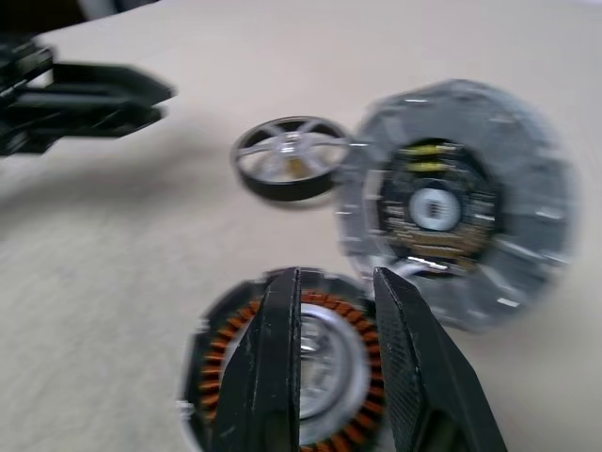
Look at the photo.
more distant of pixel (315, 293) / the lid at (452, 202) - pixel (315, 293)
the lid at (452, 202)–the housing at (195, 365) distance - 4.6 inches
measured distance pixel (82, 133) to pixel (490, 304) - 8.5 inches
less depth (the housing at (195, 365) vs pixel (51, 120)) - the housing at (195, 365)
